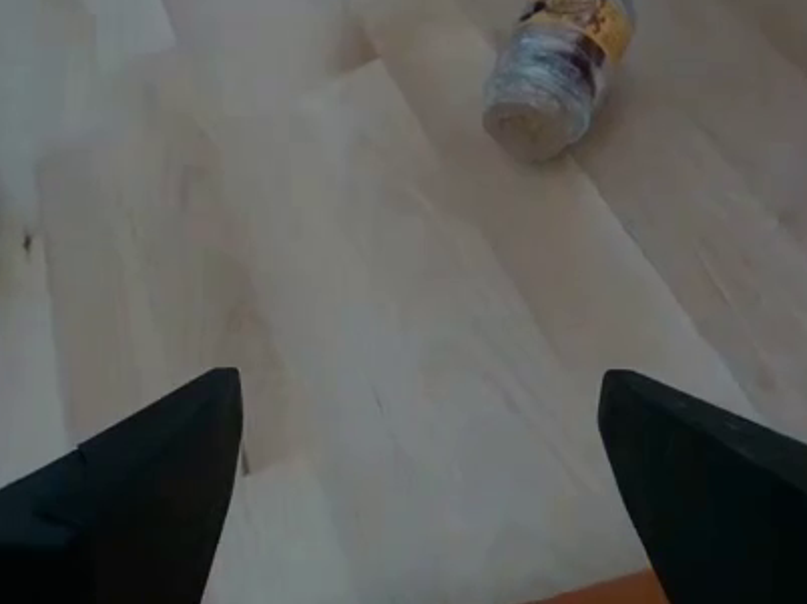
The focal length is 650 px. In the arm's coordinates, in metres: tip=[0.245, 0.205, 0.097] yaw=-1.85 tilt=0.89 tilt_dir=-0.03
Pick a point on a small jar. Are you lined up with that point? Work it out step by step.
Small jar: at (557, 65)
Spot straight below the gripper: (492, 499)
Offset right in the image ~ 0.039 m
Offset up in the image ~ 0.136 m
Image right, in the arm's axes = (cos(yaw), sin(yaw)) = (cos(-1.85), sin(-1.85)) = (-0.276, -0.961)
Image up, in the arm's axes = (-sin(yaw), cos(yaw)) = (0.961, -0.276)
Move = offset right * image right + offset up * image up = 0.039 * (-0.276, -0.961) + 0.136 * (0.961, -0.276) = (0.120, -0.075) m
Target = tip + move = (0.245, 0.205) + (0.120, -0.075) = (0.365, 0.130) m
Length of the move = sqrt(0.120**2 + (-0.075)**2) = 0.142 m
Lined up (within 0.02 m)? 0.142 >= 0.02, so no
